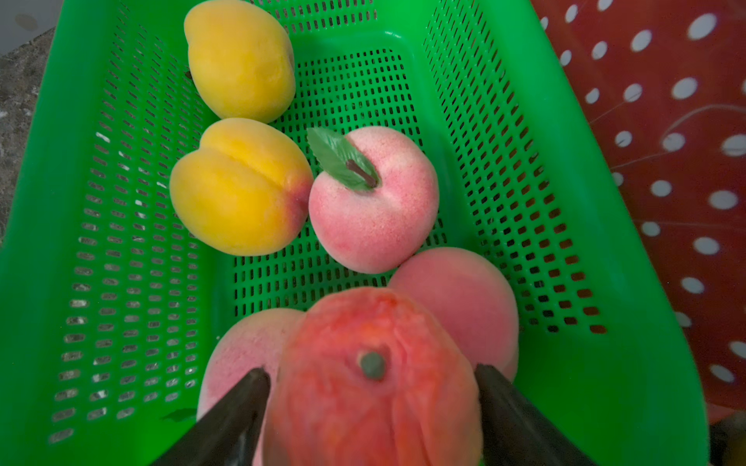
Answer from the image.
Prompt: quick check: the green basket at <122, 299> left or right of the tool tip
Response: It's left for the green basket at <122, 299>.

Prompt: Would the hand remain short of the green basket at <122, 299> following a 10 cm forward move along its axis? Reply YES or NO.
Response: NO

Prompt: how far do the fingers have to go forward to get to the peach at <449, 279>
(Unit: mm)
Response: 41 mm ahead.

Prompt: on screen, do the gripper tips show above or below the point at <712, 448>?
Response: In the camera image, the gripper tips are above the point at <712, 448>.

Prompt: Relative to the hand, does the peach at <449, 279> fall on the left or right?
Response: Looks like right.

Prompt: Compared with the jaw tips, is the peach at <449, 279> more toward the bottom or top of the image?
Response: The peach at <449, 279> is closer to the top edge than the jaw tips.

